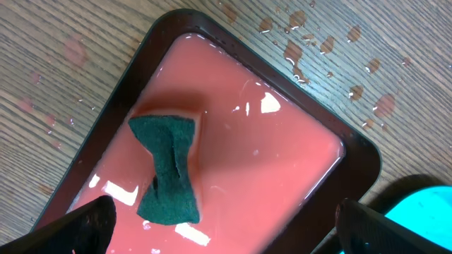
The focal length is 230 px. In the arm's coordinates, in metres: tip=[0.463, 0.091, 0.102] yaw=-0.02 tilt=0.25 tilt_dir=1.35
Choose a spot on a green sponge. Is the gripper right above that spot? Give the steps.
Green sponge: pixel (164, 132)
Going straight down, the gripper lands at: (219, 142)
Error right in the picture ≈ -0.040 m
Error up in the picture ≈ 0.014 m
Picture right, in the arm's axes = (cos(yaw), sin(yaw)) = (cos(-0.02), sin(-0.02)) = (1.000, -0.020)
Picture up, in the arm's axes = (-sin(yaw), cos(yaw)) = (0.020, 1.000)
Move = error right × picture right + error up × picture up = -0.040 × (1.000, -0.020) + 0.014 × (0.020, 1.000) = (-0.040, 0.015) m
Target = tip + move = (0.463, 0.091) + (-0.040, 0.015) = (0.423, 0.106) m
Length of the move = √((-0.040)² + 0.015²) = 0.043 m
Lined up (within 0.02 m)? 0.043 ≥ 0.02, so no
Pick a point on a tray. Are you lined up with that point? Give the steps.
Tray: pixel (349, 180)
Going straight down, the gripper lands at: (219, 142)
Error right in the picture ≈ 0.104 m
Error up in the picture ≈ -0.028 m
Picture right, in the arm's axes = (cos(yaw), sin(yaw)) = (cos(-0.02), sin(-0.02)) = (1.000, -0.020)
Picture up, in the arm's axes = (-sin(yaw), cos(yaw)) = (0.020, 1.000)
Move = error right × picture right + error up × picture up = 0.104 × (1.000, -0.020) + (-0.028) × (0.020, 1.000) = (0.103, -0.030) m
Target = tip + move = (0.463, 0.091) + (0.103, -0.030) = (0.566, 0.061) m
Length of the move = √(0.103² + (-0.030)²) = 0.107 m
Lined up (within 0.02 m)? 0.107 ≥ 0.02, so no
